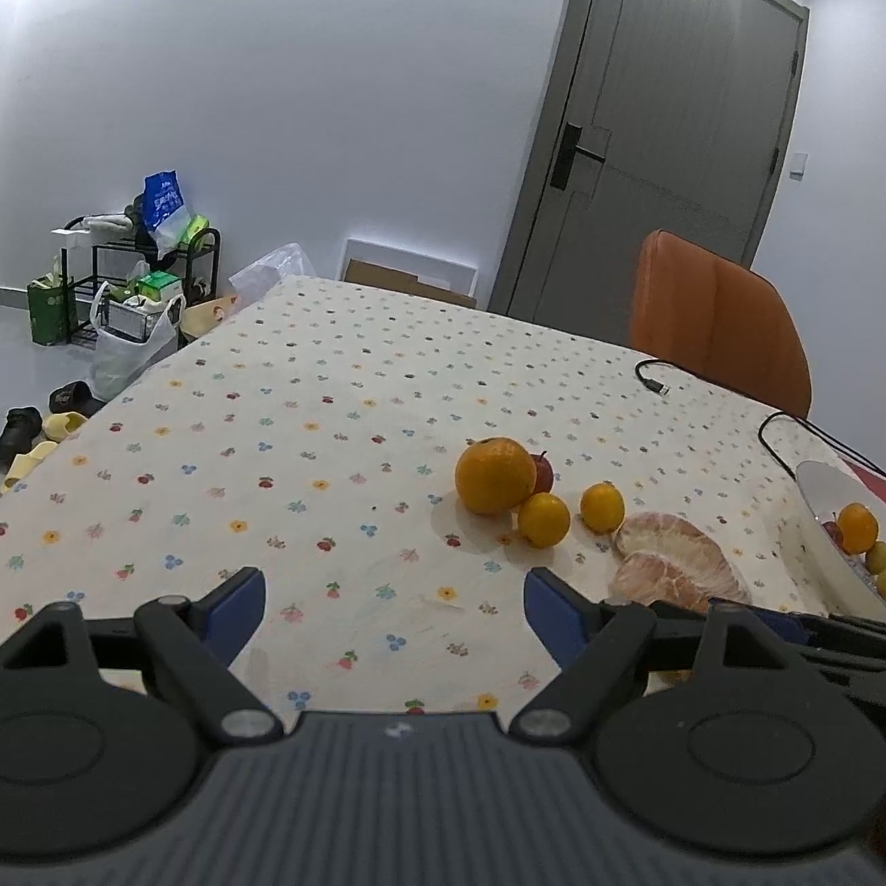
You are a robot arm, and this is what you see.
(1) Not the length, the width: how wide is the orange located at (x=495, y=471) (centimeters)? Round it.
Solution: 4
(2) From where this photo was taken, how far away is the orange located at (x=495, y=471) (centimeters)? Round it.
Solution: 23
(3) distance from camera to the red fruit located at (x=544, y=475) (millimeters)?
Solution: 257
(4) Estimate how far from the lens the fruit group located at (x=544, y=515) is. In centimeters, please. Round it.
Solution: 22
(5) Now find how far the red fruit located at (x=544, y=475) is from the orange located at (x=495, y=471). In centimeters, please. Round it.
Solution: 4
